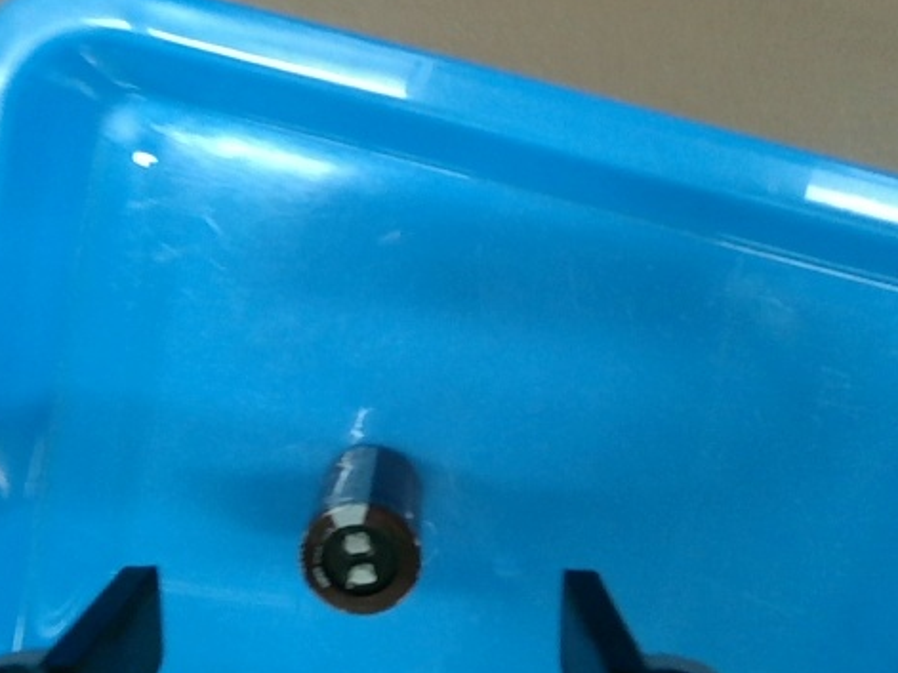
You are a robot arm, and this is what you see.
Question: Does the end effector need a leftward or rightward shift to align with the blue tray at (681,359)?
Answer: right

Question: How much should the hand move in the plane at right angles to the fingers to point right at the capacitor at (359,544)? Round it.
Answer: left 0 centimetres and up 1 centimetre

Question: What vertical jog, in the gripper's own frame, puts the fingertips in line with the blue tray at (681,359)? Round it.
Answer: up 5 centimetres

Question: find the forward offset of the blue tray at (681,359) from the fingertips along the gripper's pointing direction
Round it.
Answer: approx. 5 centimetres

